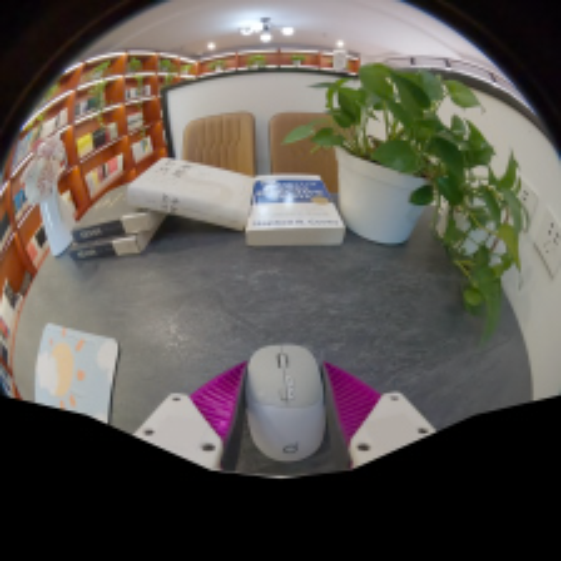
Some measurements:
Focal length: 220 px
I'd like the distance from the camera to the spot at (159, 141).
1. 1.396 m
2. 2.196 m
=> 2.
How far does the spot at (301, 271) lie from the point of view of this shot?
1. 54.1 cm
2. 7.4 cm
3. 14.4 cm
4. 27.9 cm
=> 4.
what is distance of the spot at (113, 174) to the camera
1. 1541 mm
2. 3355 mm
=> 1.
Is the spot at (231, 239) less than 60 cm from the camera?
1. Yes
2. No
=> 1.
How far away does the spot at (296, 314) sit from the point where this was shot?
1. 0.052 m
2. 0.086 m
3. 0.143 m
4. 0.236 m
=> 4.
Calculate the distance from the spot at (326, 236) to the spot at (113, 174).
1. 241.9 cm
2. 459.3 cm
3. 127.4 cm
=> 1.
